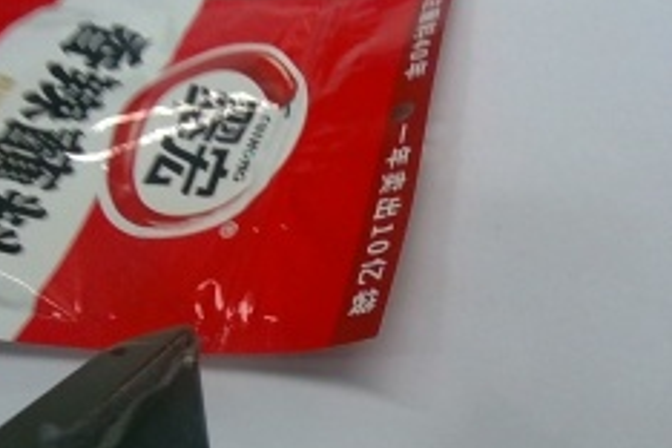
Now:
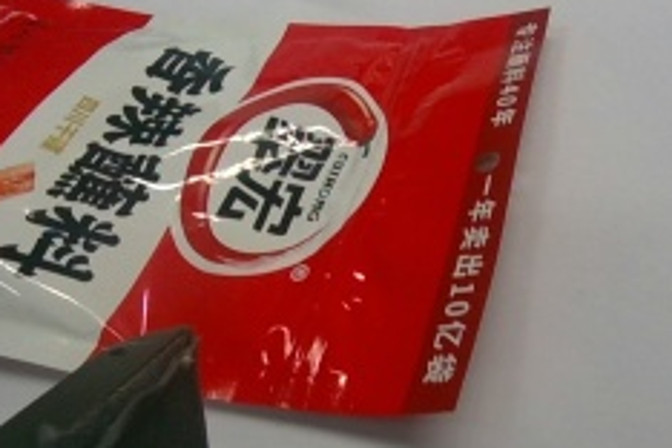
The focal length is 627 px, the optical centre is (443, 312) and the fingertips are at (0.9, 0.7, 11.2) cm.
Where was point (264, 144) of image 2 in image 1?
[186, 112]
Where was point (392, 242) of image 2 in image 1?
[315, 194]
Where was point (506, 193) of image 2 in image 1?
[421, 139]
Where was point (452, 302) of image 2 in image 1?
[373, 242]
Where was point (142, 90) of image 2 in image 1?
[58, 66]
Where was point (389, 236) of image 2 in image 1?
[312, 189]
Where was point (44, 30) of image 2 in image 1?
out of view
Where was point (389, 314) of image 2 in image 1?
[314, 258]
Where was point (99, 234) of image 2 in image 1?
[25, 208]
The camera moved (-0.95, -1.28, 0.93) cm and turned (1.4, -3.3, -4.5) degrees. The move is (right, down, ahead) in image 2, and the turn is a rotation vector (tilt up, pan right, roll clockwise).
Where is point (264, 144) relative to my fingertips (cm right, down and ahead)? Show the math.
In image 1: (186, 112)
Lens distortion: small
With the camera's turn undone = (186, 112) rotated by (-1.4, 3.3, 4.5) degrees = (244, 115)
Shift in y = 115 - 144 = -29 px
Pixels from centre = 115 - 312 = -197 px
Depth = (focal length * move down - pixels from centre * move ahead) / shift = (627 * (-1.28) - (-197) * 0.93) / (-29) = (-802.56 - (-183.21)) / (-29) = -619.35 / (-29) = 21.4 cm
Right of the camera = (x - centre x) * depth / focal length = (264 - 443) * 21.4 / 627 = -6.1 cm
Down from the camera = (y - centre y) * depth / focal length = (144 - 312) * 21.4 / 627 = -5.7 cm
Offset = (right, down, depth) - fingertips = (-6.1, -5.7, 21.4) - (0.9, 0.7, 11.2) = (-7.0, -6.4, 10.2) cm
Would closing now pinch that exact spot? no
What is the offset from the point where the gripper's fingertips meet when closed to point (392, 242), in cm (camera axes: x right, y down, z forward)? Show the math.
In image 1: (315, 194)
Lens distortion: small
With the camera's turn undone = (315, 194) rotated by (-1.4, 3.3, 4.5) degrees = (362, 203)
Shift in y = 203 - 242 = -39 px
Pixels from centre = 203 - 312 = -109 px
Depth = (focal length * move down - pixels from centre * move ahead) / shift = (627 * (-1.28) - (-109) * 0.93) / (-39) = (-802.56 - (-101.37)) / (-39) = -701.19 / (-39) = 18.0 cm
Right of the camera = (x - centre x) * depth / focal length = (392 - 443) * 18.0 / 627 = -1.5 cm
Down from the camera = (y - centre y) * depth / focal length = (242 - 312) * 18.0 / 627 = -2.0 cm
Offset = (right, down, depth) - fingertips = (-1.5, -2.0, 18.0) - (0.9, 0.7, 11.2) = (-2.4, -2.7, 6.8) cm
Would closing now pinch that exact spot? no
